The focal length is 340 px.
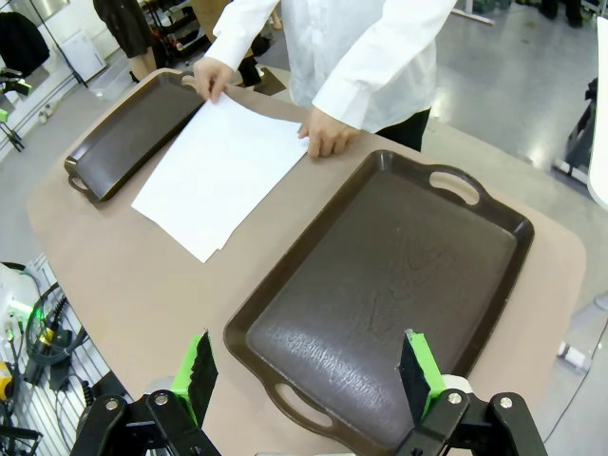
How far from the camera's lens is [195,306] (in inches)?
19.28

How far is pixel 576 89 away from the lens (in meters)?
1.786

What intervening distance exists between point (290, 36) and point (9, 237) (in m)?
2.797

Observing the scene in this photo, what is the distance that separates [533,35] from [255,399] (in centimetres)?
343.7

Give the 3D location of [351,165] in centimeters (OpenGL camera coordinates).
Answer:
(7.8, 11.9, -56.8)

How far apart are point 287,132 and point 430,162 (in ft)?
0.905

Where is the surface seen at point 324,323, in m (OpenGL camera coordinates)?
(0.025, -0.113, -0.436)

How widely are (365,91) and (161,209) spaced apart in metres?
0.416

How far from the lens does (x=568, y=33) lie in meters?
2.227

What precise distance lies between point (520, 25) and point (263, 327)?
137.61 inches

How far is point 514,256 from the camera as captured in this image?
423 millimetres

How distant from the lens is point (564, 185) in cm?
144.2

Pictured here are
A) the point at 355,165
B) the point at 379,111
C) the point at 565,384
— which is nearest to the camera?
the point at 355,165

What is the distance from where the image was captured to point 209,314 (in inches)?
18.84

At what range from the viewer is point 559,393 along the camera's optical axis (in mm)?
1015

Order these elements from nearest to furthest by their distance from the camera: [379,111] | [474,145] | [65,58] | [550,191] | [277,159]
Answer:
[277,159]
[379,111]
[550,191]
[474,145]
[65,58]

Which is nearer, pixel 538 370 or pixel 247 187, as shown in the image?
pixel 538 370

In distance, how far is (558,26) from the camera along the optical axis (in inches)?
90.64

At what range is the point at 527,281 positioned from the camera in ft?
1.349

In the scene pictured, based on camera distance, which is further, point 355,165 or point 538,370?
point 355,165

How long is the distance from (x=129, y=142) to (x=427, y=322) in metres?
0.749

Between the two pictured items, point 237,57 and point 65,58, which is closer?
point 237,57

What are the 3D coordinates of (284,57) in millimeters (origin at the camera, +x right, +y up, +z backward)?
(-155, 1362, -2369)
